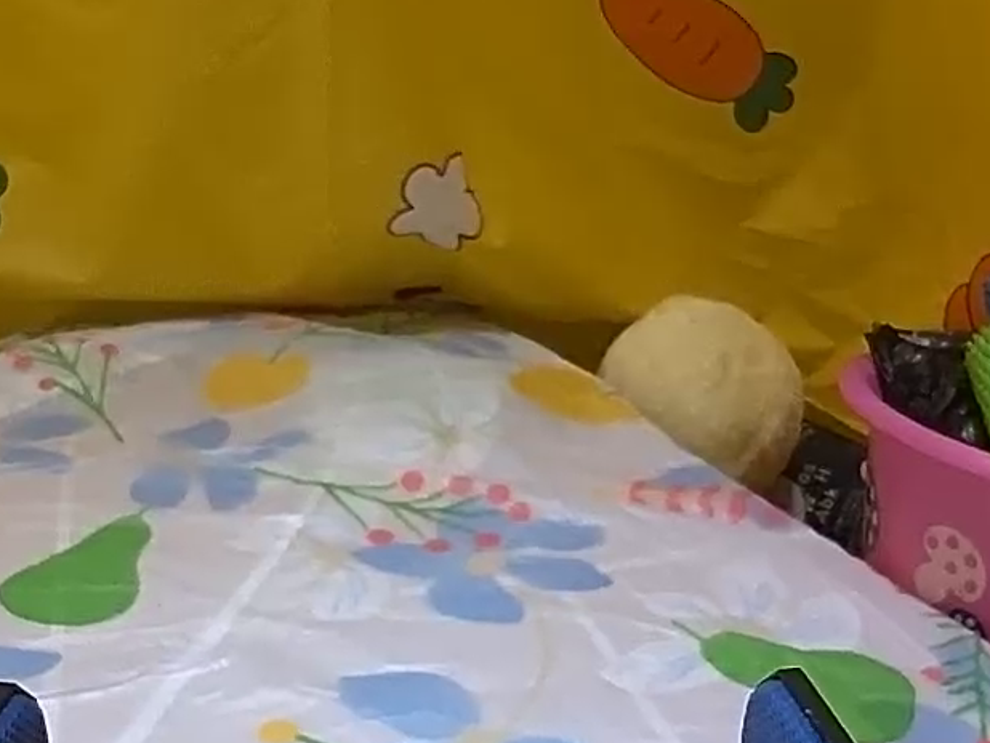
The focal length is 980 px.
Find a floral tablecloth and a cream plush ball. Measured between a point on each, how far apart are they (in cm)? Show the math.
Floral tablecloth: at (250, 634), depth ≈ 35.3 cm
Cream plush ball: at (707, 378), depth ≈ 58.6 cm
Gap in the image plane ≈ 27.0 cm
Depth gap = 58.6 − 35.3 = 23.3 cm
Straight-line distance = √(gap in the image plane² + depth gap²) = √(27.0² + 23.3²) = 35.7 cm
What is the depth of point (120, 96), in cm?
52.6
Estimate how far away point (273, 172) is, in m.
0.553
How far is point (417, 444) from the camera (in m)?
0.496
